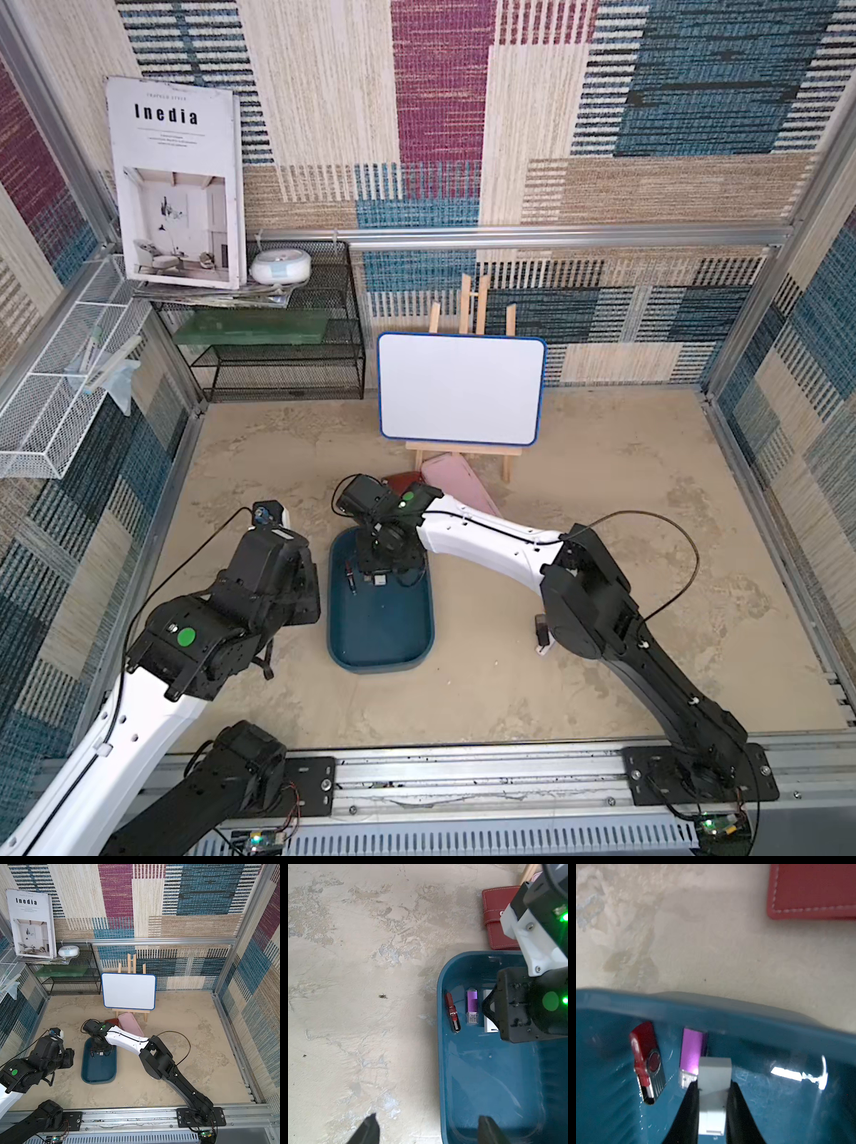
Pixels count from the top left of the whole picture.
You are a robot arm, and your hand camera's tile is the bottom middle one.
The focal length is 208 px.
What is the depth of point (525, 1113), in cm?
28.5
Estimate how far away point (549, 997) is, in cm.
16.9
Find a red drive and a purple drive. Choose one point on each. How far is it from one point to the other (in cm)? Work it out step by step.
Red drive: at (452, 1013), depth ≈ 29.6 cm
Purple drive: at (472, 1005), depth ≈ 31.1 cm
Difference in the image plane ≈ 3.3 cm
Depth difference = 31.1 − 29.6 = 1.5 cm
Straight-line distance = √(difference in the image plane² + depth difference²) = √(3.3² + 1.5²) = 3.6 cm
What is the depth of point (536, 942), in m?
0.203
